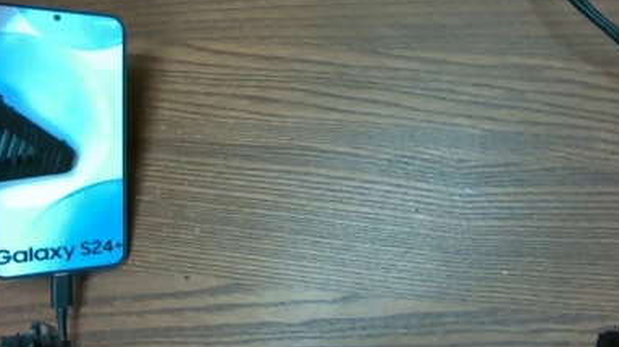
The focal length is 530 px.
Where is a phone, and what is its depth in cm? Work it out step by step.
Location: (54, 55)
Edge pixels: (53, 9), (55, 271)
Span in the image = √((55 - 53)² + (271 - 9)²) = 262 px
Actual span ≈ 15.4 cm
Depth = focal length · actual span / span in the image = 530 · 15.4 / 262 = 31.2 cm
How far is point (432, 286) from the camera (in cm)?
32.2
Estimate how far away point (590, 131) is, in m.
0.33
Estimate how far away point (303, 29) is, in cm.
36.7
